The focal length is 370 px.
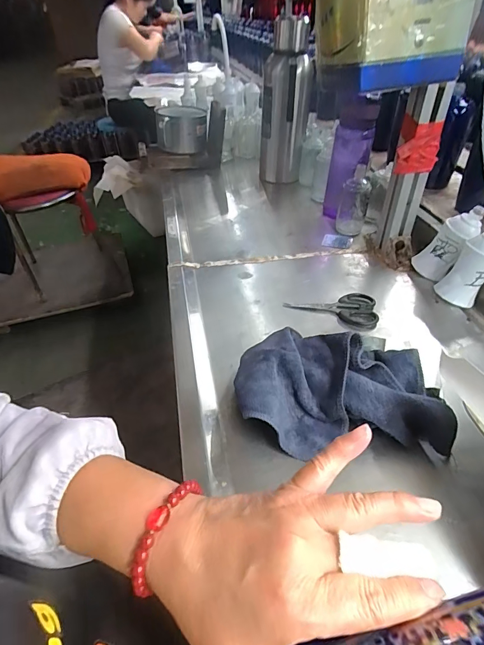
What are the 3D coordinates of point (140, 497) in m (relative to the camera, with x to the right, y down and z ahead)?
(-0.062, 0.107, 0.227)

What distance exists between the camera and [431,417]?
13.94 inches

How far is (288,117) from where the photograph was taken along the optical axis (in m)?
0.816

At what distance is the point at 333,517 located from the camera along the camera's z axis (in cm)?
20.4

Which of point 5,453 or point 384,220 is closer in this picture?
point 5,453

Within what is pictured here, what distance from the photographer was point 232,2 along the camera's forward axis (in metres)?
1.699

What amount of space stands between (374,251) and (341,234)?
91 millimetres

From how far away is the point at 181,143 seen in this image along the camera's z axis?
970 millimetres

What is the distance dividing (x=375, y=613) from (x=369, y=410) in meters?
0.205

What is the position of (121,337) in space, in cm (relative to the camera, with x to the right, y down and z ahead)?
(-52.5, 6.7, 161.5)

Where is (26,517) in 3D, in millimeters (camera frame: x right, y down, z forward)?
(-135, 121, 231)

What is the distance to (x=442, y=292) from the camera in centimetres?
56.5

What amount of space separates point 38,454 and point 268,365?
0.231 m

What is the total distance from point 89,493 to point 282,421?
196 millimetres

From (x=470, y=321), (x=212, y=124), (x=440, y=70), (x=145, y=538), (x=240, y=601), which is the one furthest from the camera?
(x=212, y=124)

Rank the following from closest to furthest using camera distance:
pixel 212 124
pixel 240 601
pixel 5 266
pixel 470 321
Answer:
pixel 240 601 → pixel 470 321 → pixel 212 124 → pixel 5 266

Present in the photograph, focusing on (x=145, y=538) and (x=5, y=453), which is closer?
(x=145, y=538)

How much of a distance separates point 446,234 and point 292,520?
53.8 cm

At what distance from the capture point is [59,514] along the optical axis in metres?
0.234

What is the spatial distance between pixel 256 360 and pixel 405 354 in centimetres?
17.0

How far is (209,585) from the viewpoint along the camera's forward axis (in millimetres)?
186

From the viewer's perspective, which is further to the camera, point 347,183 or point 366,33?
point 347,183

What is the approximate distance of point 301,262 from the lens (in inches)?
25.68
